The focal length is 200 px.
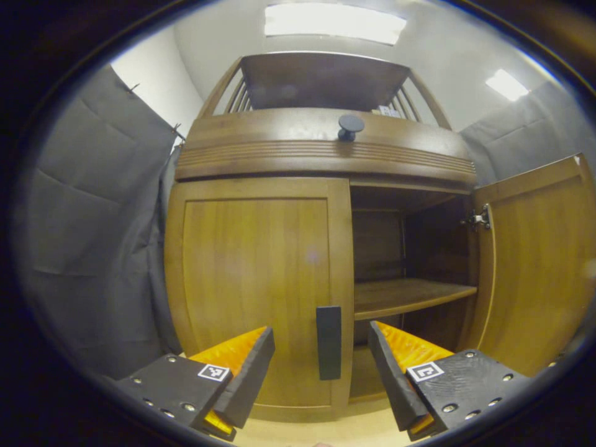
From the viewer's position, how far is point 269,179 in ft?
0.94

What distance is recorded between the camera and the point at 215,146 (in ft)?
1.01

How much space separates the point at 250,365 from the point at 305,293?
182 millimetres

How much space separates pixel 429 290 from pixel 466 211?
0.21 m

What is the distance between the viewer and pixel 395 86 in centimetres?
56.1

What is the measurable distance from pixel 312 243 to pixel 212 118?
0.34m

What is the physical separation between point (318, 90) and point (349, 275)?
843mm

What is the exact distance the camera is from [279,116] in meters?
0.32

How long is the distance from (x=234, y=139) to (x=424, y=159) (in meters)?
0.35

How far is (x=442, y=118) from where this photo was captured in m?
0.34

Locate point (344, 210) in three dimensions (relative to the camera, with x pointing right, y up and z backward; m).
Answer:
(0.068, 0.022, -0.284)

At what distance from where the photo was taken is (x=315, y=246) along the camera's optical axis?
0.27 m

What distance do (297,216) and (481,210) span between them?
1.163ft

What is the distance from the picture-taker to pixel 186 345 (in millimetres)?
237

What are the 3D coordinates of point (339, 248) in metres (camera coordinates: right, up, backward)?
(0.059, -0.040, -0.274)

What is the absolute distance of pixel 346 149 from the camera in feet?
0.99

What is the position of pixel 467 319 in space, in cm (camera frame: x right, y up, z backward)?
(35.7, -23.5, -25.9)

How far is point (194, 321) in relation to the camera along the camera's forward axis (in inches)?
9.71
